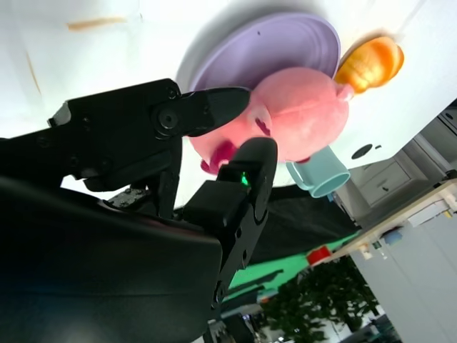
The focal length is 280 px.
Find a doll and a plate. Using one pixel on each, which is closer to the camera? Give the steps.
Doll: pixel (300, 118), depth ≈ 27.8 cm
Plate: pixel (285, 51), depth ≈ 31.6 cm
Compare the depths: 27.8 < 31.6
Closer: doll
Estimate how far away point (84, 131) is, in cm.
7.4
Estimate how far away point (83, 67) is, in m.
0.249
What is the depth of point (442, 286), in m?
1.969
